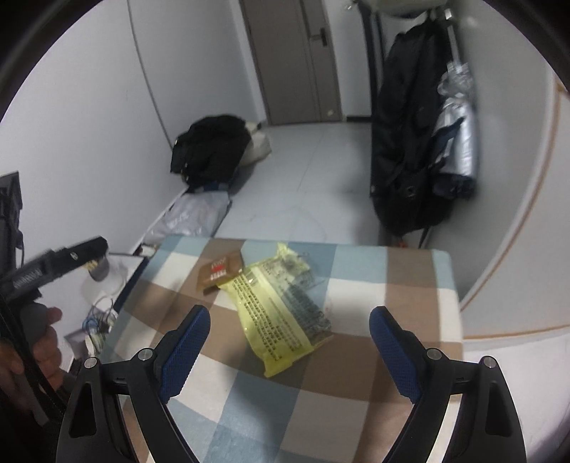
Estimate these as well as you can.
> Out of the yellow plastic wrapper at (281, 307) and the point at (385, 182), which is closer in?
The yellow plastic wrapper at (281, 307)
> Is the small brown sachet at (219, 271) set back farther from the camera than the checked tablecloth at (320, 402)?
Yes
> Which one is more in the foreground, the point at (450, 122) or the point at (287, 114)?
The point at (450, 122)
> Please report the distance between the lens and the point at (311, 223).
94.6cm
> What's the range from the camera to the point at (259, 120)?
212.2cm
